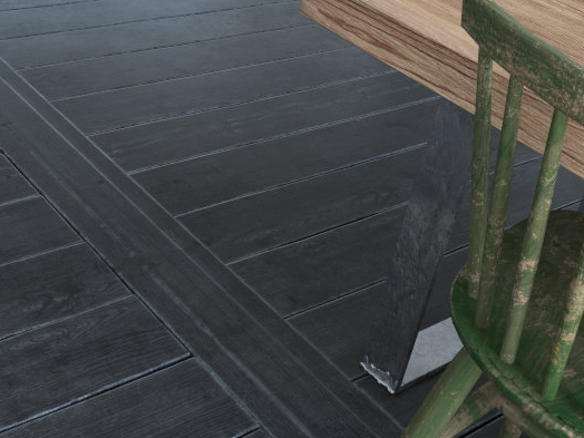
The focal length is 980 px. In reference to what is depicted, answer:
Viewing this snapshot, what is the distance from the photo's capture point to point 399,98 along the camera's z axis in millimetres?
2780

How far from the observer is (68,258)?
185 cm

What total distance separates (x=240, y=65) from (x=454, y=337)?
3.70ft

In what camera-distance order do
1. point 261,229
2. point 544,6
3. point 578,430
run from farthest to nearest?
1. point 261,229
2. point 544,6
3. point 578,430

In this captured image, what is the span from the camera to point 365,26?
126 cm

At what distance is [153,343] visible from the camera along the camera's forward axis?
172 centimetres

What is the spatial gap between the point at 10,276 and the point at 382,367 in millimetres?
666

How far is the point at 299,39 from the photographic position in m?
2.99

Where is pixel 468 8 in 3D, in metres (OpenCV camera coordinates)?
(0.19, -0.22, 1.05)

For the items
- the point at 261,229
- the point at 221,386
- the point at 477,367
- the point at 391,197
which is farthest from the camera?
the point at 391,197

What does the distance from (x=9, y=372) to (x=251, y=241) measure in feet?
2.02

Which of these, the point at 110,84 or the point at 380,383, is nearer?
the point at 380,383

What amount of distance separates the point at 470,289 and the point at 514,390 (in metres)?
0.15

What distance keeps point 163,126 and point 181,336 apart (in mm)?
738

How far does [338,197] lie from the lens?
7.41 ft

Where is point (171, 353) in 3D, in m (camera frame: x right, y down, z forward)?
(-0.20, 0.22, 1.71)

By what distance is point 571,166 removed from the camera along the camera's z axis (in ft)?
3.62

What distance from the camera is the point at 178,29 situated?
286 centimetres

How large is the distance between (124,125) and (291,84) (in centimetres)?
58

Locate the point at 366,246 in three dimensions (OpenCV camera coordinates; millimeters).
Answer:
(152, 54, 2119)

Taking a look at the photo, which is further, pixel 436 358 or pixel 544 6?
pixel 436 358

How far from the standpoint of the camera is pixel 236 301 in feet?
6.11

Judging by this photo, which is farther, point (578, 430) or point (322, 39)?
point (322, 39)
